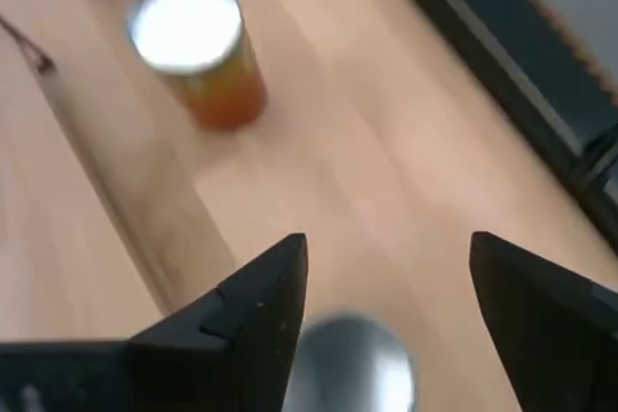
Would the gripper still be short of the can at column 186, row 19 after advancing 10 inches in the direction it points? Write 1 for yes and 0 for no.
0
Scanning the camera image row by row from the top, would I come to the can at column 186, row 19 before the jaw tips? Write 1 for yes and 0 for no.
1
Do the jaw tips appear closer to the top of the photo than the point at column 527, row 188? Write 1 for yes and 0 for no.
0
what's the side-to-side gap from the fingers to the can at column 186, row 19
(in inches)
4.3 inches left
